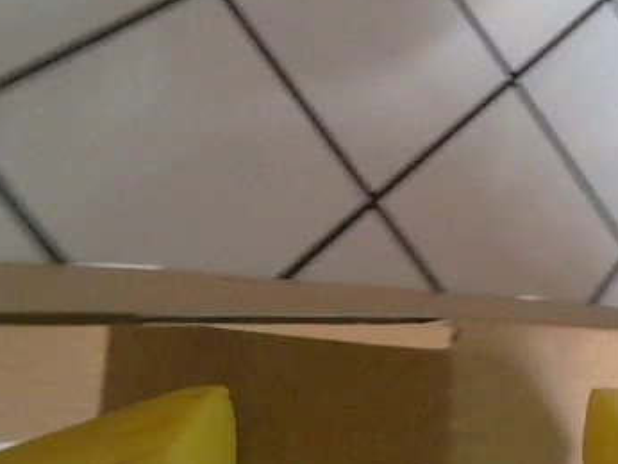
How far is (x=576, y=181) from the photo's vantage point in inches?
12.49

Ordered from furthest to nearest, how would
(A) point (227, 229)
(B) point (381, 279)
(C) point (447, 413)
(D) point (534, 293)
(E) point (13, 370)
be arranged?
(D) point (534, 293), (B) point (381, 279), (A) point (227, 229), (E) point (13, 370), (C) point (447, 413)

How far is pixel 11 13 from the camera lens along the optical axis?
223 mm

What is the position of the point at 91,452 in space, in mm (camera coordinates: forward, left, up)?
(78, 22, -22)

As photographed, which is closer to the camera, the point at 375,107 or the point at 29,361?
the point at 29,361

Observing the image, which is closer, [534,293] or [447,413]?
[447,413]

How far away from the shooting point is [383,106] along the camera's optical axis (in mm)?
277

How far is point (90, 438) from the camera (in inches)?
3.20

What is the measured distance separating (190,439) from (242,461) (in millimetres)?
23

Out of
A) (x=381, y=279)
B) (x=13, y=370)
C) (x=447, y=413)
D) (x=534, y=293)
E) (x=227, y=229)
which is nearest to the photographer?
(x=447, y=413)

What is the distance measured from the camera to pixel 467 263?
0.921 feet

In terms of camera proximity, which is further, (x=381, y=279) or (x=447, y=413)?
(x=381, y=279)

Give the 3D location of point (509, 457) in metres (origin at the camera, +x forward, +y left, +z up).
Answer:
(0.092, -0.026, -0.029)

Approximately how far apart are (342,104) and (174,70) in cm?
6.4

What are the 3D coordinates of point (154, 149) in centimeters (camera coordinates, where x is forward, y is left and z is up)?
(23.5, 4.9, 2.7)

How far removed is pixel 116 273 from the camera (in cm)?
22.3

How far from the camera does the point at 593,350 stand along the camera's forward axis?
3.95 inches

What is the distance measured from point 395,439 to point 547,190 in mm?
242

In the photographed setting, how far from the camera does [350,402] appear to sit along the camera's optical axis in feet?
0.304

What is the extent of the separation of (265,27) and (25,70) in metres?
0.084

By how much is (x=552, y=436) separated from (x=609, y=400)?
0.014 m

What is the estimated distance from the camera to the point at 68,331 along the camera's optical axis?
8.40 inches

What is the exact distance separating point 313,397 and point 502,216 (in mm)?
216
